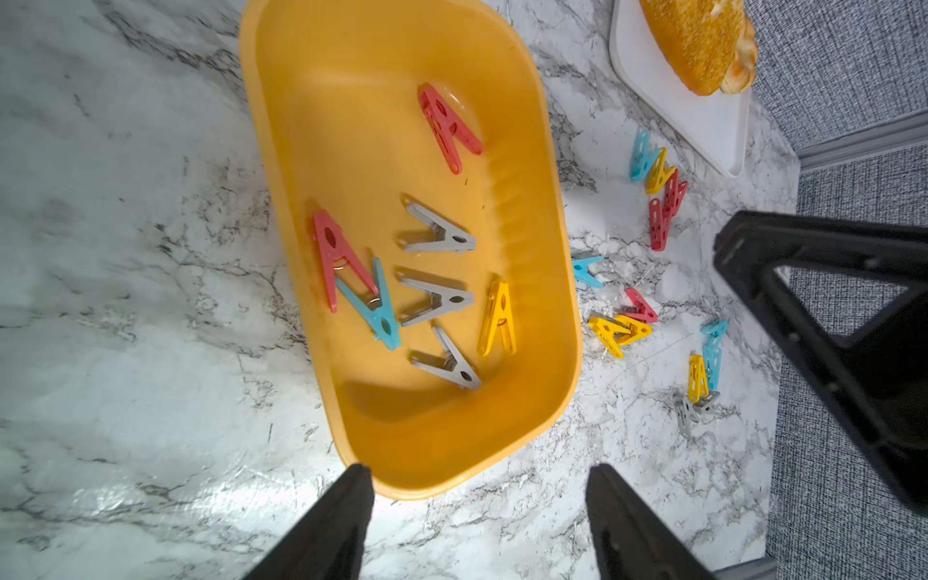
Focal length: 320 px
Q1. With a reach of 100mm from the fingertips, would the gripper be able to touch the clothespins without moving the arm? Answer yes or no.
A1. no

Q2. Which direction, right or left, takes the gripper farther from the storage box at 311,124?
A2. right

